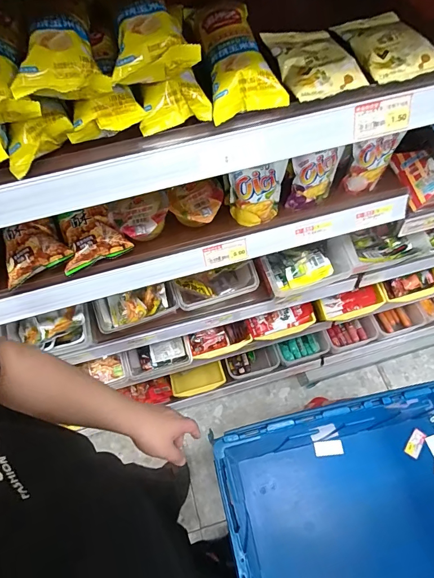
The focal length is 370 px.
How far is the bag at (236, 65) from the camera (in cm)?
41.2
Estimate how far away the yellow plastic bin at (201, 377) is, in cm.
118.9
